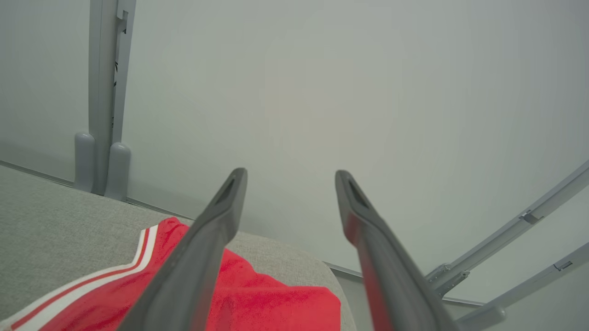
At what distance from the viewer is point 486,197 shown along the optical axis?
0.594 m

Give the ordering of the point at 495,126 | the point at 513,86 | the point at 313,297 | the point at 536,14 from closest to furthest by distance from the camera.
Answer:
the point at 313,297 → the point at 536,14 → the point at 513,86 → the point at 495,126

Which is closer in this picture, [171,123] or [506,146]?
[171,123]

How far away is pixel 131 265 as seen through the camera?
202mm

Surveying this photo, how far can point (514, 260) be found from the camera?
63.4cm

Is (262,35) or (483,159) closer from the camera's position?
(262,35)

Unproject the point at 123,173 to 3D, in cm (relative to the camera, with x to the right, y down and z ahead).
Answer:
(-38.1, 2.5, 49.7)

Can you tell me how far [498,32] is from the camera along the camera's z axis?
37.3 centimetres

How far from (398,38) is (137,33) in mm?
430

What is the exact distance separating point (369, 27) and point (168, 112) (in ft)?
1.286

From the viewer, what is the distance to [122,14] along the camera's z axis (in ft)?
1.105

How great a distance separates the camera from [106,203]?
0.852 feet

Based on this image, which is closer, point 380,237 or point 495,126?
point 380,237

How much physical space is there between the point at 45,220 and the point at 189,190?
0.338m

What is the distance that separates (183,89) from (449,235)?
0.822 metres

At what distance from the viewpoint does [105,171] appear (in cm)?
49.6

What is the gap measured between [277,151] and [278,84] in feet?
0.468

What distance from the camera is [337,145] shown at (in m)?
0.487

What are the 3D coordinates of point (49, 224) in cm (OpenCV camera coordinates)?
(-23.3, 6.0, 20.3)

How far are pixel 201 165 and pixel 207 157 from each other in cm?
2.8

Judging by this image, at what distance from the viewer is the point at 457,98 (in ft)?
1.428

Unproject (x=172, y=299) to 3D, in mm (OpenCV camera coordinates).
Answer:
(-29, 33, 53)

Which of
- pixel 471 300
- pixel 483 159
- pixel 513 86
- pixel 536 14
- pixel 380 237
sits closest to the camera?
pixel 380 237
